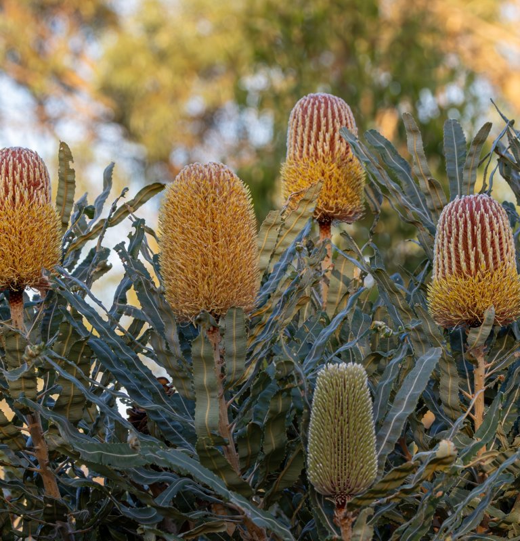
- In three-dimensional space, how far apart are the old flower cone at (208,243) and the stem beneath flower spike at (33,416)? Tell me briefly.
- It comes to 20.5 cm.
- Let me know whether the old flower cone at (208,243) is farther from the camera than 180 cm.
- No.
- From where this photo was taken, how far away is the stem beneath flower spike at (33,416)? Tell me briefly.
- Roughly 102.0 cm from the viewpoint.
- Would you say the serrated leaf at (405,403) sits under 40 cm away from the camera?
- No.
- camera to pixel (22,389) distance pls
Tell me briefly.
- The camera is 99.5 cm from pixel (22,389).
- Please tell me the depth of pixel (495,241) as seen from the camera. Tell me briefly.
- 104.2 cm.
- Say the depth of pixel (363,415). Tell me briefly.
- Roughly 90.0 cm from the viewpoint.
